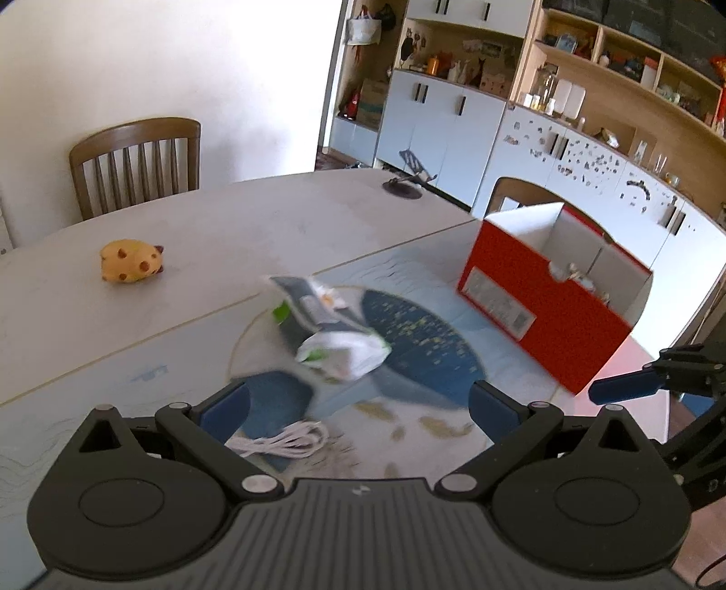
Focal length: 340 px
Distance of the mat located at <454, 436> from camera < 20 centimetres?
No
Distance of the table located at <227, 218> from camera < 64 centimetres?
Yes
Distance of the crumpled packet located at <331, 331> from camera < 60 centimetres?
Yes
Distance of pixel <342, 124> from camera < 200 centimetres?
No
